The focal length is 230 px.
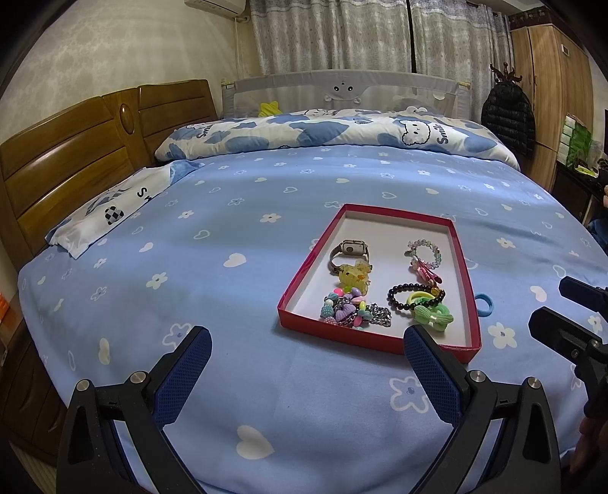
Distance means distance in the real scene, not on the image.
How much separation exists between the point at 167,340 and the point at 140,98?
1.432 meters

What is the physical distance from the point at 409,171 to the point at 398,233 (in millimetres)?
394

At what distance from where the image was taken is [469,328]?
0.211 m

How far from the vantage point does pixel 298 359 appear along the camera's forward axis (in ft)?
0.708

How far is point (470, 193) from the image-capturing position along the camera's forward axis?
0.536 metres

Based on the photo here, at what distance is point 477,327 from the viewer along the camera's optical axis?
7.58 inches

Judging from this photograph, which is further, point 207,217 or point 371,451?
point 207,217

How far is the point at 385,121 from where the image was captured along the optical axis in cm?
97.2

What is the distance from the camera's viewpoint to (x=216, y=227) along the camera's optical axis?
1.535 feet

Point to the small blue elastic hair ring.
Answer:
(485, 305)

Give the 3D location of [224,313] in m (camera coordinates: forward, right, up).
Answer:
(0.270, -0.103, -0.065)

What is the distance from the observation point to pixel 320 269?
33.0cm

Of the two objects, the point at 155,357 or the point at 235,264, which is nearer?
the point at 155,357

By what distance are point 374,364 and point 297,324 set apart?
89 mm

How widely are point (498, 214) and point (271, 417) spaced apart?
0.635m

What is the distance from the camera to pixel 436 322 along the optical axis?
0.706ft

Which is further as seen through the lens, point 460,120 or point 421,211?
point 460,120

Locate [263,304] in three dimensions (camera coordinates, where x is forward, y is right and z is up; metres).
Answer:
(0.280, -0.054, -0.055)
